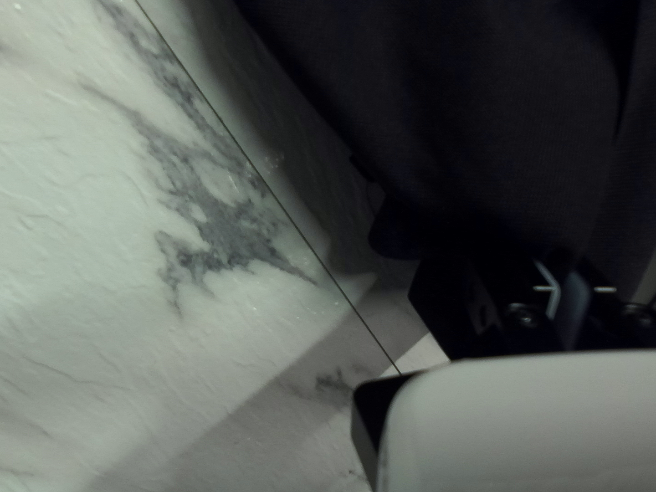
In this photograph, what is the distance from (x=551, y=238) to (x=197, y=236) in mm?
114

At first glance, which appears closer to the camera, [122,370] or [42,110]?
[42,110]

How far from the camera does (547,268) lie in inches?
5.27

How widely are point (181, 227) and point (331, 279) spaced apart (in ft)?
0.211

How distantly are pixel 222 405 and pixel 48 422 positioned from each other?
0.062m

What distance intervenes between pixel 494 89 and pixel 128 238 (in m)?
0.120

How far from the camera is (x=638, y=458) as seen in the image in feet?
0.210

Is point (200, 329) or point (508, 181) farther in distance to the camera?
point (200, 329)

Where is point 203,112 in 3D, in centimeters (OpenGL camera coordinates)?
(-4.0, 4.3, -15.4)

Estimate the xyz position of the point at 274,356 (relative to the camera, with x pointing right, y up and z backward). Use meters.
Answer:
(-0.022, -0.046, -0.198)

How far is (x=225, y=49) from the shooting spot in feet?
0.492

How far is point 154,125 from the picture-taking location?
149mm

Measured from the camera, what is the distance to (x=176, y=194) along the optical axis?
15.9cm

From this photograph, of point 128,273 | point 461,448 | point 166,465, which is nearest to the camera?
point 461,448

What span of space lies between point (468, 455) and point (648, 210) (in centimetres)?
12.2

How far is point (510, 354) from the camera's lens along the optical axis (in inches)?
3.95

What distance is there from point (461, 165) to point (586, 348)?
56 millimetres

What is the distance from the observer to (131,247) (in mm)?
159

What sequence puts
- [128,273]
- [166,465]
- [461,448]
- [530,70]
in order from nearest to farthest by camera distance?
1. [461,448]
2. [530,70]
3. [128,273]
4. [166,465]

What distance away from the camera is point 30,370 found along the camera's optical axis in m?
0.160

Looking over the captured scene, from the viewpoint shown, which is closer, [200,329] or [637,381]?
[637,381]

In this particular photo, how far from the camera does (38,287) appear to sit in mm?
152

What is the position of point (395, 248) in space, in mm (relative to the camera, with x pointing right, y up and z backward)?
(23, -1, -163)
